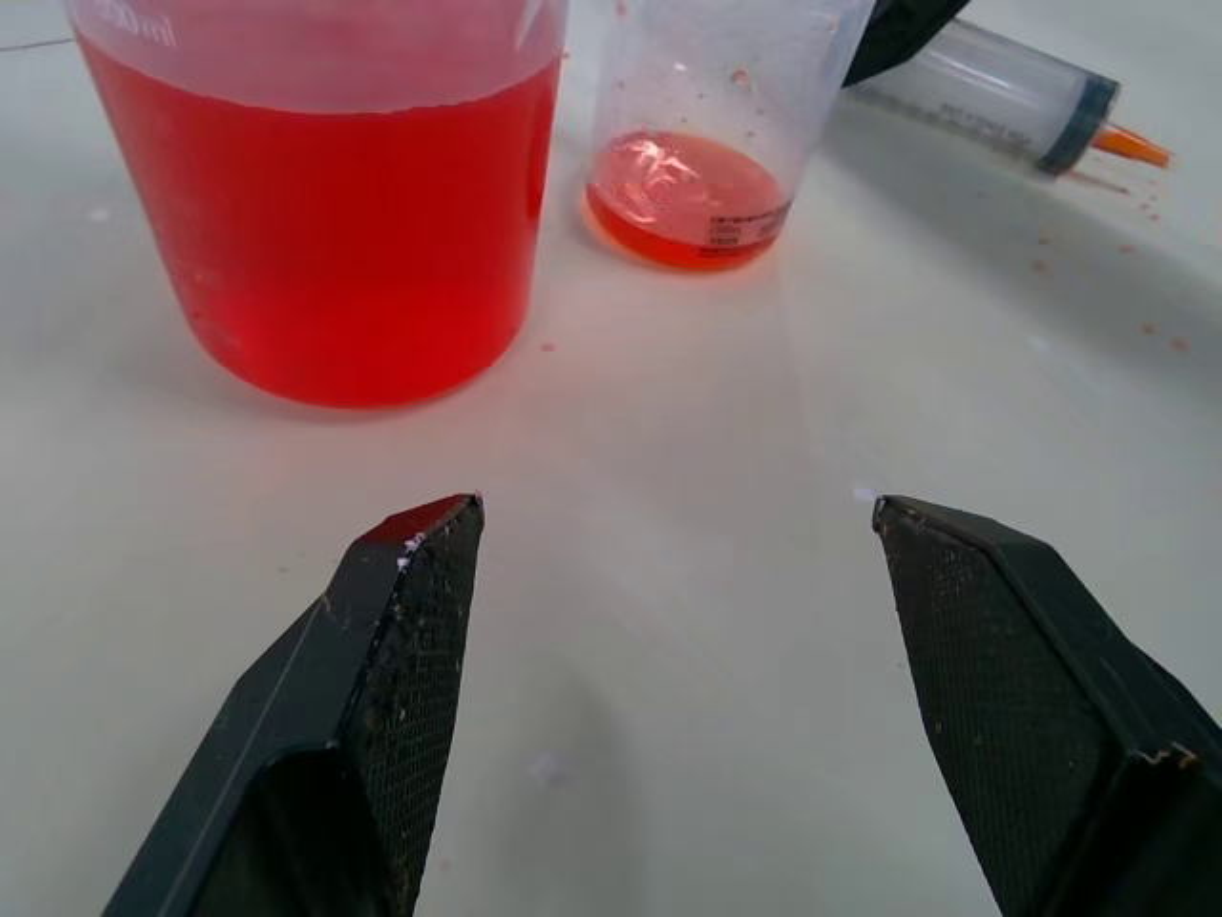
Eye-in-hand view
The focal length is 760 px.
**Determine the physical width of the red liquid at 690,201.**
3.4 cm

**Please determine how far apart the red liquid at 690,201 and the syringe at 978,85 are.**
15.2 cm

